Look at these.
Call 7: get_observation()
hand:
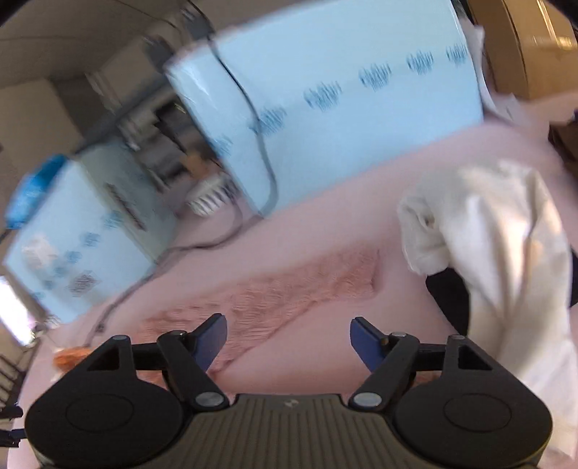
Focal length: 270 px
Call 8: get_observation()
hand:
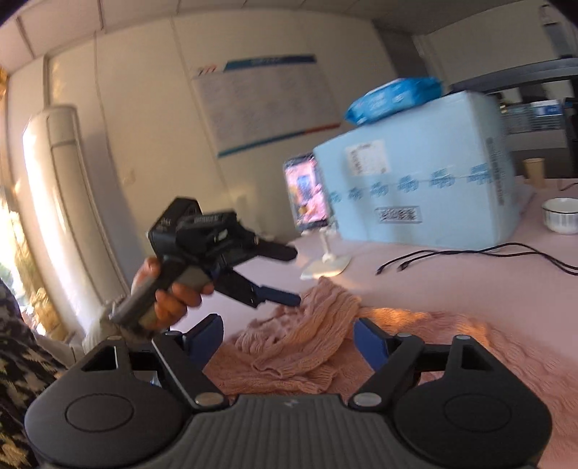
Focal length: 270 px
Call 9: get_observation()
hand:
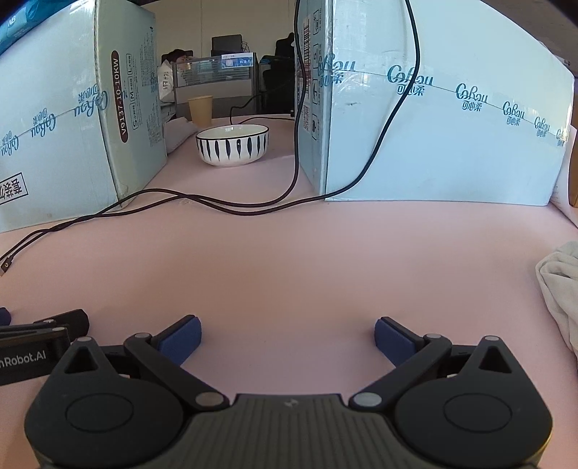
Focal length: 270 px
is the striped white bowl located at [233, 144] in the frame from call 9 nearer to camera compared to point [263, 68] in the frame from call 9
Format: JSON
{"answer": true}
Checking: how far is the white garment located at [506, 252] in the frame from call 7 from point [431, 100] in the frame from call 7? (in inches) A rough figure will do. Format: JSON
{"answer_in": 13}
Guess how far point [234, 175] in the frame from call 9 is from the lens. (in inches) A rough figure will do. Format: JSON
{"answer_in": 13}
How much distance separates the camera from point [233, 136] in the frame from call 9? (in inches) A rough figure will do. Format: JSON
{"answer_in": 16}
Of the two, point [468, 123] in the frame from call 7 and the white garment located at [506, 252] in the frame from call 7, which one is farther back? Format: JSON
{"answer": "point [468, 123] in the frame from call 7"}
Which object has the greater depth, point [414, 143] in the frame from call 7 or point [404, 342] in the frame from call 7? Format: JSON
{"answer": "point [414, 143] in the frame from call 7"}
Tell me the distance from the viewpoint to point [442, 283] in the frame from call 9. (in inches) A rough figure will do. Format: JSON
{"answer_in": 7}
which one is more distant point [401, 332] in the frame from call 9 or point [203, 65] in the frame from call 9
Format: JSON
{"answer": "point [203, 65] in the frame from call 9"}
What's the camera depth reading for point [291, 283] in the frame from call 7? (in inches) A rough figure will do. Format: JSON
{"answer_in": 12}
